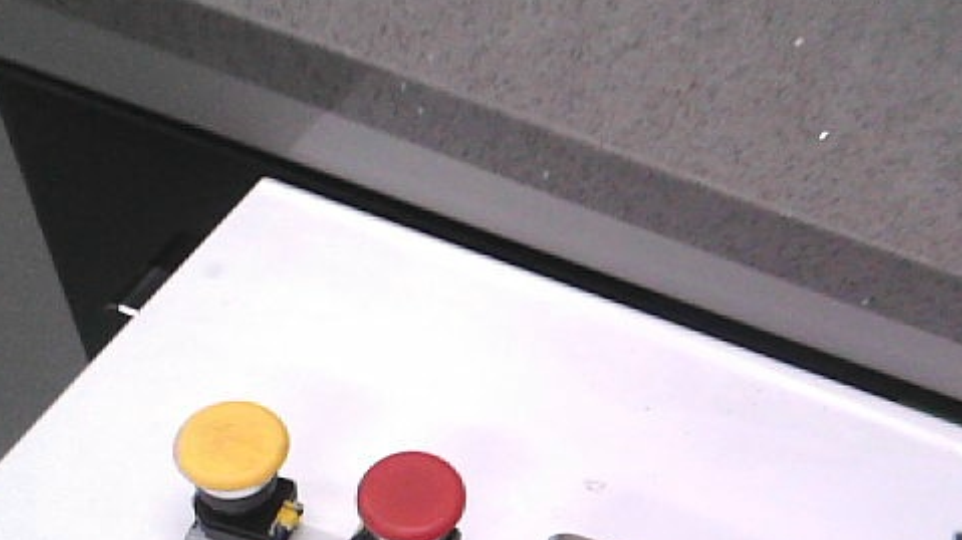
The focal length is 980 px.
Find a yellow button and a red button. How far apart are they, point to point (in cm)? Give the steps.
Yellow button: pixel (233, 446), depth ≈ 34.8 cm
Red button: pixel (410, 498), depth ≈ 35.0 cm
Gap across the image ≈ 6.4 cm
Depth gap = 35.0 - 34.8 = 0.2 cm
Distance = √(gap across the image² + depth gap²) = √(6.4² + 0.2²) = 6.4 cm
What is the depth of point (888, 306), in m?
0.475
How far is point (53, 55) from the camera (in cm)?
53.8
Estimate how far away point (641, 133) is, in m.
0.472
